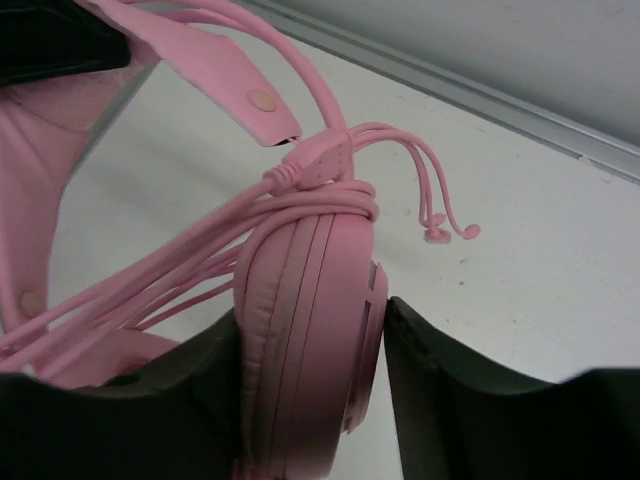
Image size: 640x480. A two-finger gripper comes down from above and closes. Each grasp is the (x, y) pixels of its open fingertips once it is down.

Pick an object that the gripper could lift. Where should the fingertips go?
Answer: [[389, 148], [450, 209]]

